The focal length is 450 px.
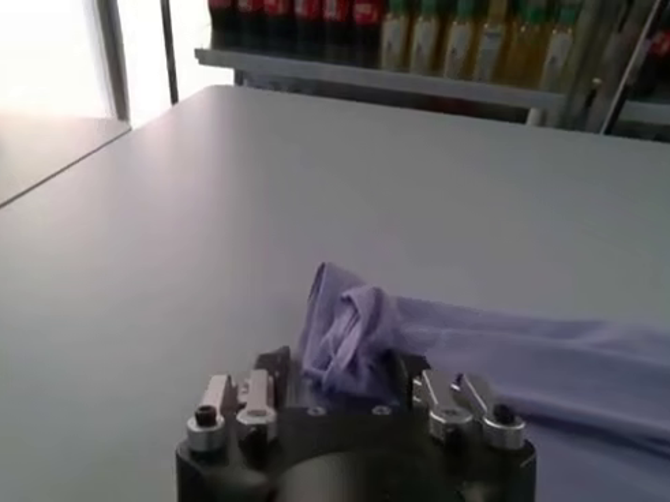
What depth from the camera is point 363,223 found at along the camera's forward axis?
0.372 metres

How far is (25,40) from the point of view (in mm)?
1868

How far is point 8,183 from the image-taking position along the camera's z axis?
14.64 inches

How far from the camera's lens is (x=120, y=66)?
5.989ft

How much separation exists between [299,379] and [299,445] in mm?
88

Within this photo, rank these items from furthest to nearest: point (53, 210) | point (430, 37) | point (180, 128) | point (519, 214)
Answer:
point (430, 37)
point (180, 128)
point (519, 214)
point (53, 210)

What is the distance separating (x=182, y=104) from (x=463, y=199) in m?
0.370

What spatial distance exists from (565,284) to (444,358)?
12.5 cm

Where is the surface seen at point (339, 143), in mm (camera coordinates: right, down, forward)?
(4, -118, 500)

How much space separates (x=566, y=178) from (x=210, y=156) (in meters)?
0.368

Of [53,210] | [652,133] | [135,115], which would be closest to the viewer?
[53,210]

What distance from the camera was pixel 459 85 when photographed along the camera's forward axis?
1059mm

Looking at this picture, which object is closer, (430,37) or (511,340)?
(511,340)

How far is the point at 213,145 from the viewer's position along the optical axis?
0.472 metres

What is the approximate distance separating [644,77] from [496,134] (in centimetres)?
70.4

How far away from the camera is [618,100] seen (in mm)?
940

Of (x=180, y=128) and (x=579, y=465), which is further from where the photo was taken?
(x=180, y=128)

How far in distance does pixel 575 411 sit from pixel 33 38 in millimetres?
2371

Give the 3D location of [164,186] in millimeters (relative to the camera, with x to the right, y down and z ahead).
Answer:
(-152, -57, 393)

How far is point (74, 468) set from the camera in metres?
0.187

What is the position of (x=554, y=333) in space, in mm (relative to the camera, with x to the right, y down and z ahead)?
(132, 50, 276)

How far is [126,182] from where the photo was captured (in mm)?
391

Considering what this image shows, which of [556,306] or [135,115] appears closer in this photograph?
[556,306]
